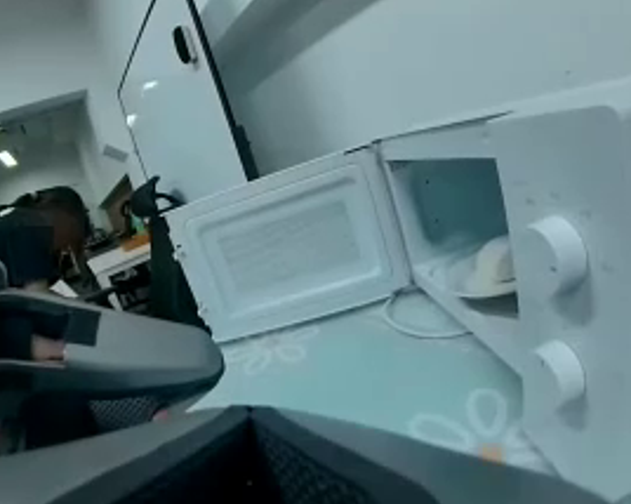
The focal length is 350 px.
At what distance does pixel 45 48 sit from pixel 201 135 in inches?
92.36

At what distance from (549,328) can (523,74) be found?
2.074 ft

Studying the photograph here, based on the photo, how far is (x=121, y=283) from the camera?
2.231 meters

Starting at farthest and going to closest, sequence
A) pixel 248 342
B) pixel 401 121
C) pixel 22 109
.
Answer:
pixel 22 109
pixel 401 121
pixel 248 342

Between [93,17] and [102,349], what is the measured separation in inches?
126.14

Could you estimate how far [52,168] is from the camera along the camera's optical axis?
3.816m

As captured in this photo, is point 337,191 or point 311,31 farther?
point 311,31

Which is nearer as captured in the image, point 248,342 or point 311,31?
point 248,342

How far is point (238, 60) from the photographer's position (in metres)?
1.270

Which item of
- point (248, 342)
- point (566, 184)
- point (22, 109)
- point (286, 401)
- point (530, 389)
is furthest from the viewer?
point (22, 109)

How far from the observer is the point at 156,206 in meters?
1.518

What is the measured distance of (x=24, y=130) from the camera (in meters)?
3.444

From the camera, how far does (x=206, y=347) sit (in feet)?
0.521

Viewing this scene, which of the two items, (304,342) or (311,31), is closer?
(304,342)

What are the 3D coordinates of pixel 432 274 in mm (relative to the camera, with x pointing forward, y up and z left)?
(551, -35, -180)

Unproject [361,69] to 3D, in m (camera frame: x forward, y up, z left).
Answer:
(0.906, 0.492, -0.137)

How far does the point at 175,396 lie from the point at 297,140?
3.875ft

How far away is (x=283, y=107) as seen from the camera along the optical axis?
120.5 cm

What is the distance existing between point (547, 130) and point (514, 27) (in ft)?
2.081

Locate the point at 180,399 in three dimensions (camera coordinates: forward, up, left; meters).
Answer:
(0.143, -0.066, 0.057)

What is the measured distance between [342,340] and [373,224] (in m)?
0.186

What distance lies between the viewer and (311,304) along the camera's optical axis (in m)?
0.612

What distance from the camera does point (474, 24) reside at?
25.51 inches
